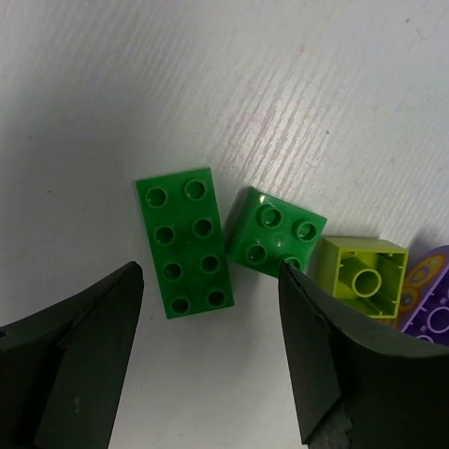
1. Printing this photo line by line beginning at the top, would the green square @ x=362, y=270 start printing later than the green brick @ x=178, y=201? Return JSON.
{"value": "yes"}
2. If the green square gets towed away from the middle of the image, which side goes last, right or left? Return JSON.
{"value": "left"}
3. Viewed in portrait after a clockwise quarter-turn, does the green square lie toward the top or bottom? Return JSON.
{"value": "bottom"}
